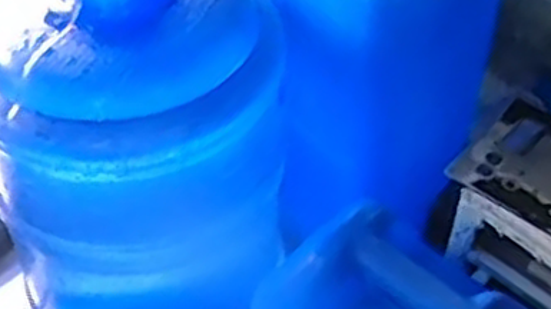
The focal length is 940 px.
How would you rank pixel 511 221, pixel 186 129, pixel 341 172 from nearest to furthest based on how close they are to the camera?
pixel 186 129, pixel 511 221, pixel 341 172

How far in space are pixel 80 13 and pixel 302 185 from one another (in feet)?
0.957

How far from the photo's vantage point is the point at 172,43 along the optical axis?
0.716 metres

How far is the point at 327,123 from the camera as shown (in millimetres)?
858

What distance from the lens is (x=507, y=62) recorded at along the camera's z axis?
90.9 cm

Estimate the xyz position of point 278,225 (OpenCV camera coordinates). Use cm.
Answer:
(0.3, 6.9, 92.5)

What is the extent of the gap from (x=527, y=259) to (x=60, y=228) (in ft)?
1.282

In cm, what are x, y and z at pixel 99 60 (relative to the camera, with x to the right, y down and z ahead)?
(-12.9, -6.9, 69.4)

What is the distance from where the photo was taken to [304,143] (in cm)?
87.6

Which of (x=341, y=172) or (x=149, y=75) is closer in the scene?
(x=149, y=75)

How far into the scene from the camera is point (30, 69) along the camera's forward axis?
0.688 metres

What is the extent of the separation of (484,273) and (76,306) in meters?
0.396

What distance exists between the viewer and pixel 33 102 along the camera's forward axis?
0.691m

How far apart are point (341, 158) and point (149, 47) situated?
0.244m

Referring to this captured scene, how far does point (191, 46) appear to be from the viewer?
721 mm

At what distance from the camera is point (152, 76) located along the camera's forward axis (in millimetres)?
703

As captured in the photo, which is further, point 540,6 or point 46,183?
point 540,6

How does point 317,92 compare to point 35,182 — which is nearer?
point 35,182

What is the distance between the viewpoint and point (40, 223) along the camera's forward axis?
2.571 feet

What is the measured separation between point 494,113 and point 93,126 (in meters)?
0.426

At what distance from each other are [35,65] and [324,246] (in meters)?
0.259

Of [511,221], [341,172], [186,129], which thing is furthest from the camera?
[341,172]

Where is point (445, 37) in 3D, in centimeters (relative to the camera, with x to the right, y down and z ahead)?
(14.9, -10.2, 82.0)
